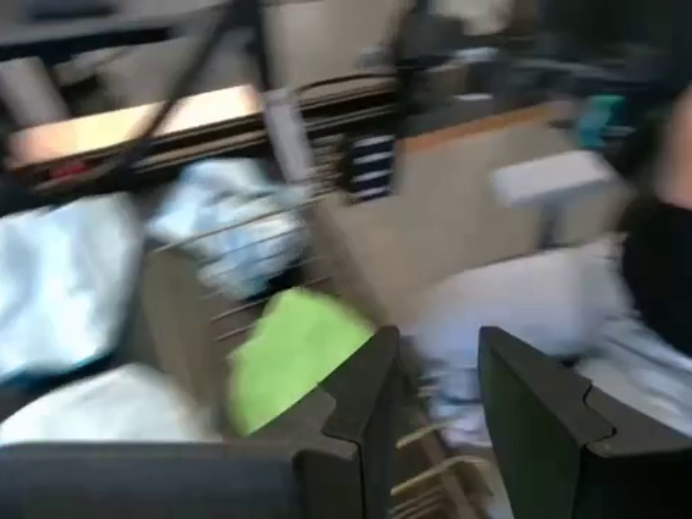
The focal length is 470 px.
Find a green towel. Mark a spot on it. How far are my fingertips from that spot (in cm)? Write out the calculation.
Where the fingertips would meet: at (442, 346), depth ≈ 11.0 cm
Green towel: at (310, 333), depth ≈ 47.4 cm
Forward = object depth - fingertip depth = 47.4 - 11.0 = 36.4 cm
Right of the fingertips ≈ -10.0 cm
Down from the fingertips ≈ 5.1 cm
Straight-line distance = √(forward² + right² + down²) = √(36.4² + (-10.0)² + 5.1²) = 38.1 cm
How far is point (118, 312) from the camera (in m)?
0.549
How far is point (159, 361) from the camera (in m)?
0.525
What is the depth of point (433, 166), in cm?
211.4
